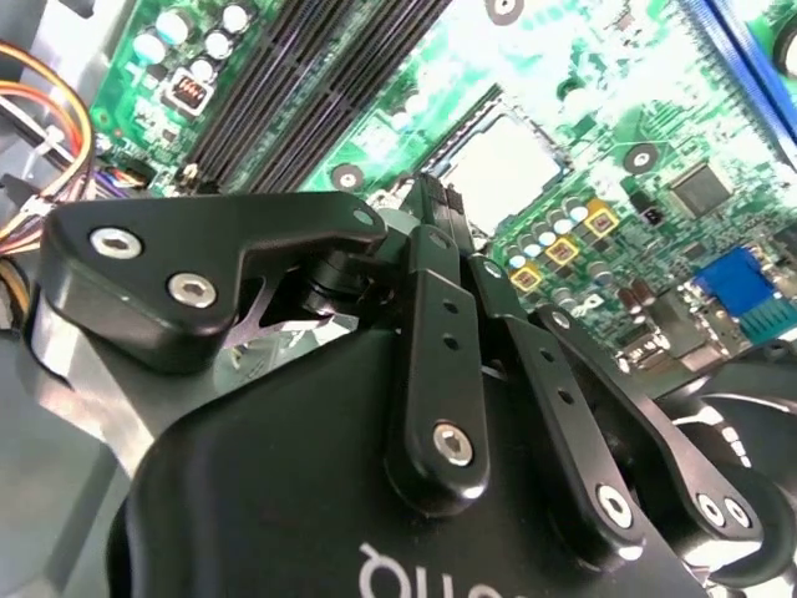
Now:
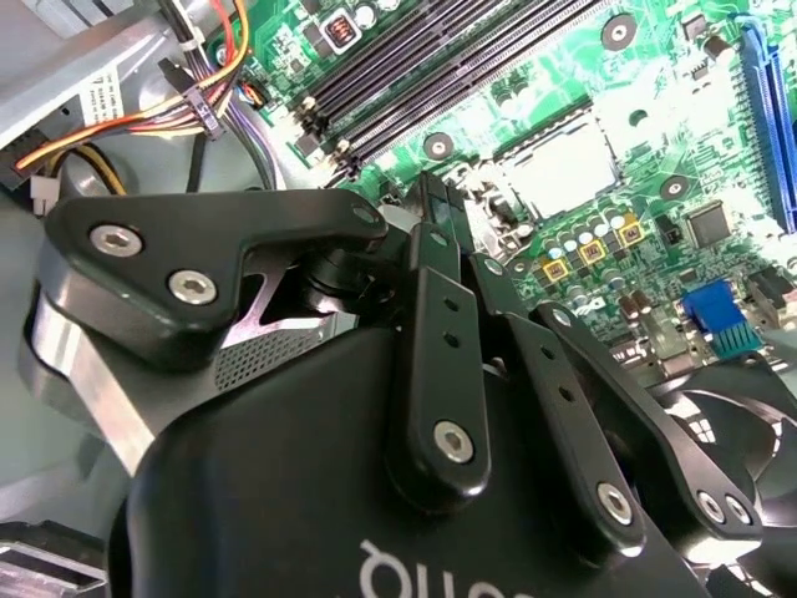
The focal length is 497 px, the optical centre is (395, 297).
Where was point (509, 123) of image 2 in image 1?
[416, 136]
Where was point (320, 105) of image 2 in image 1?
[203, 170]
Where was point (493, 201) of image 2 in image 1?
hidden
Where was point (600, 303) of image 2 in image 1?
[597, 300]
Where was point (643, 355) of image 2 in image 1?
[665, 348]
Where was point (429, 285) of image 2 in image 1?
on the gripper
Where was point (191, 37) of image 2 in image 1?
[41, 140]
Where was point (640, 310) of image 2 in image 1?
[643, 303]
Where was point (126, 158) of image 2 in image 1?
hidden
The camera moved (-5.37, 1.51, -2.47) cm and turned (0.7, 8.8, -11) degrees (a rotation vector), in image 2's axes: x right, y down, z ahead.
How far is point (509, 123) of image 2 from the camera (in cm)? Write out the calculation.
Match in image 1: (416, 136)
Lens distortion: small
Without the rotation = (416, 136) rotated by (-0.7, -8.8, 11) degrees = (370, 142)
Disparity in x = 370 - 509 = -139 px
Pixels from centre = 370 - 395 = -25 px
Depth = (focal length × move right - pixels from centre × move ahead) / disparity = (497 × (-5.37) - (-25) × (-2.47)) / (-139) = (-2668.89 - 61.75) / (-139) = -2730.64 / (-139) = 19.6 cm
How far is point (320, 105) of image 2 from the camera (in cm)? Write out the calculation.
Match in image 1: (203, 170)
Lens distortion: small
Without the rotation = (203, 170) rotated by (-0.7, -8.8, 11) degrees = (141, 123)
Disparity in x = 141 - 320 = -179 px
Pixels from centre = 141 - 395 = -254 px
Depth = (focal length × move right - pixels from centre × move ahead) / disparity = (497 × (-5.37) - (-254) × (-2.47)) / (-179) = (-2668.89 - 627.38) / (-179) = -3296.27 / (-179) = 18.4 cm
